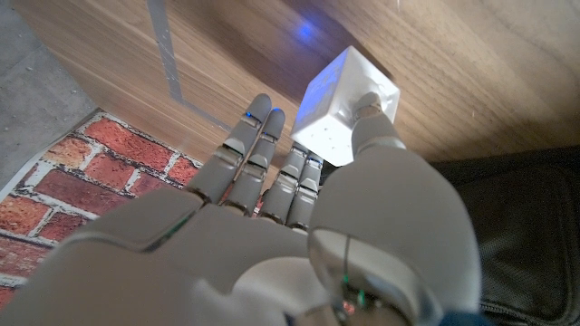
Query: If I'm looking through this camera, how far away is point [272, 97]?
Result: Looks like 22.4 centimetres.
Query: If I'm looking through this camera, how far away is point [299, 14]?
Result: Looks like 14.3 centimetres.
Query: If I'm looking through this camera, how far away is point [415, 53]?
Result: Looks like 13.7 centimetres.
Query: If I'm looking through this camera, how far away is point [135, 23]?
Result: Looks like 21.0 centimetres.
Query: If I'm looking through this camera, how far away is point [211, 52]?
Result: Looks like 20.4 centimetres.
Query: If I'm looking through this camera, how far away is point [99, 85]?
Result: Looks like 36.5 centimetres.
